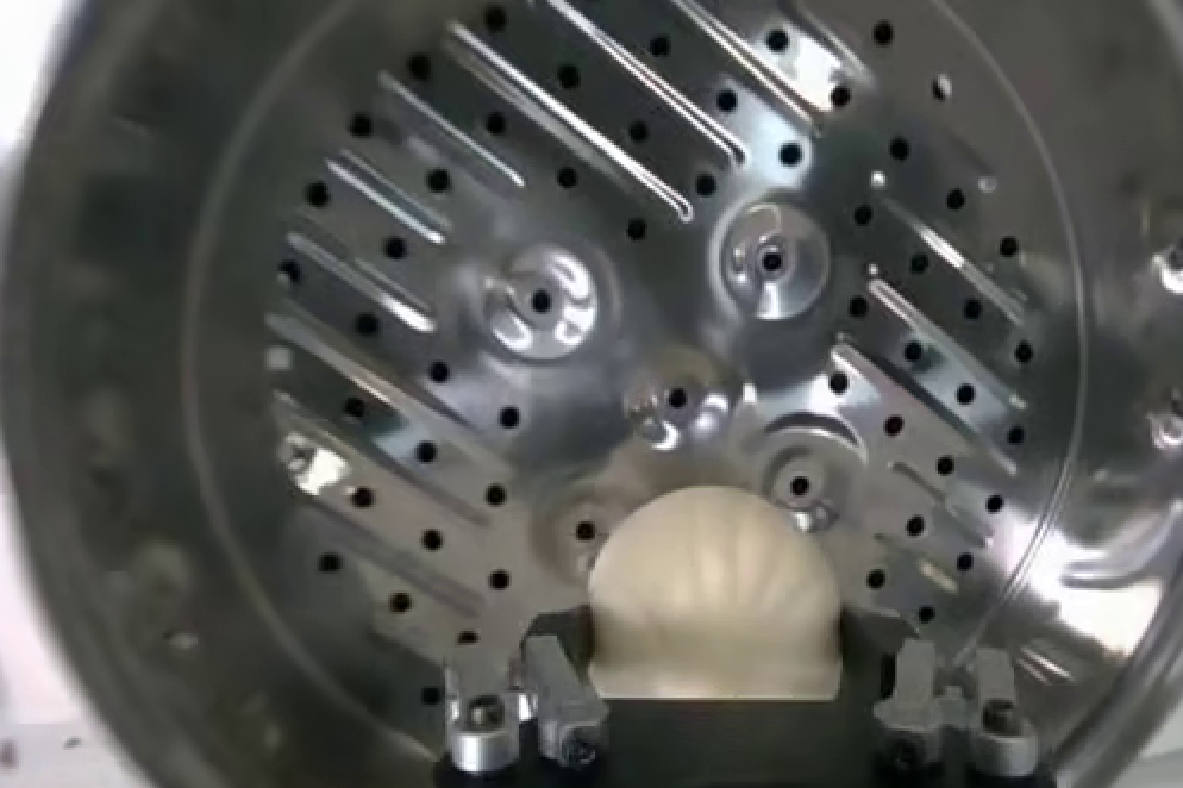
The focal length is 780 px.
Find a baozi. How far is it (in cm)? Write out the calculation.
Location: (710, 596)
Edge pixels: (589, 593), (839, 593)
Apparent size = 839 − 589 = 250 px
Real size ≈ 7.0 cm
Distance = focal length × real size / apparent size = 780 × 7.0 / 250 = 21.8 cm
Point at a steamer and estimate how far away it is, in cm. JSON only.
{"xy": [1050, 286], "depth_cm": 25.8}
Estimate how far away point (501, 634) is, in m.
0.260
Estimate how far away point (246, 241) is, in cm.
21.1
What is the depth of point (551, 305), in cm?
23.4
